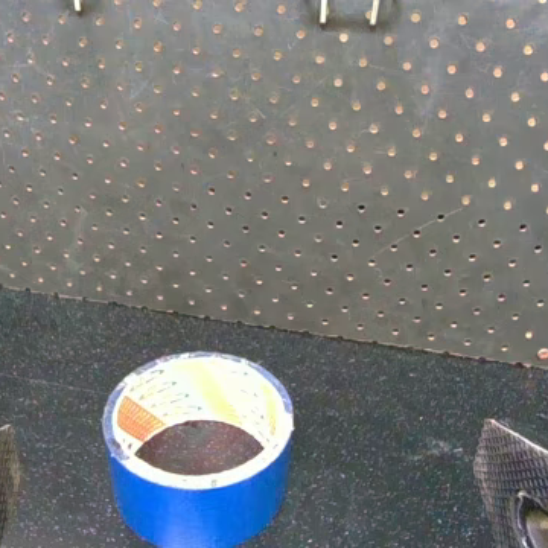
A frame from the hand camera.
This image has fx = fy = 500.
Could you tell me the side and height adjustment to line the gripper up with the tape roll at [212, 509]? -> Pointing the fingers straight at the tape roll calls for a shift of 0.7 inches to the left and 4.7 inches down.
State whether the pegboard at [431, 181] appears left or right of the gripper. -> To grasp the pegboard, the jaws have to slide right.
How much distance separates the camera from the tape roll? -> The camera is separated from the tape roll by 8.7 inches.
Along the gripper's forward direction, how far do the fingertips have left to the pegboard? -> Projected onto the approach axis, the distance from the fingertips to the pegboard comes to 9.2 inches.
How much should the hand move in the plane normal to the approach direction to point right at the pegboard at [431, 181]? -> In gripper coordinates, pointing the fingers straight at the pegboard at [431, 181] calls for a shift of 4.4 inches to the right and 0.8 inches down.
